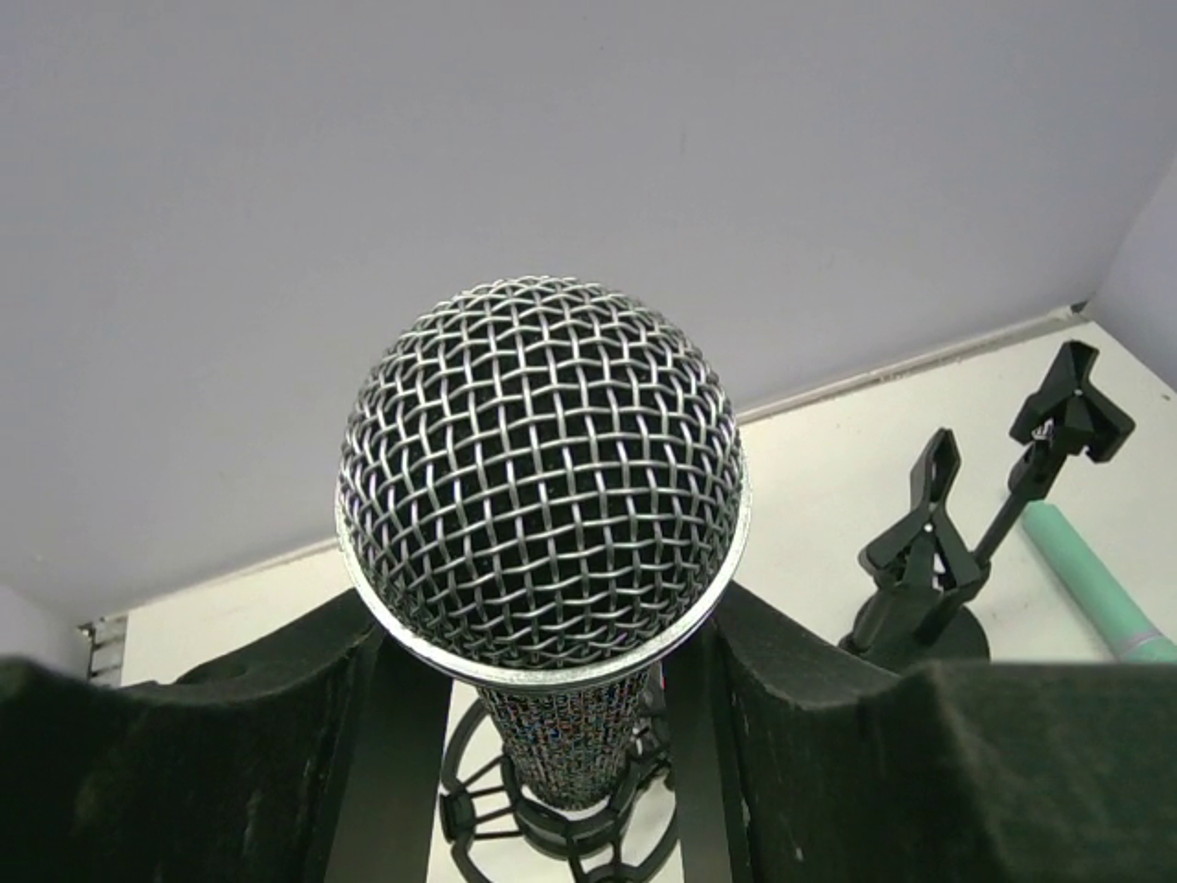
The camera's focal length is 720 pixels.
Q: Let's figure out how wide the black glitter microphone seen at (545, 497) is.
[a] 0.054m [b] 0.019m [c] 0.012m [d] 0.032m
A: [a] 0.054m
Q: Find which of the mint-green microphone seen at (1122, 624) and the black glitter microphone seen at (545, 497) lies farther from the camera.
[a] the black glitter microphone [b] the mint-green microphone
A: [b] the mint-green microphone
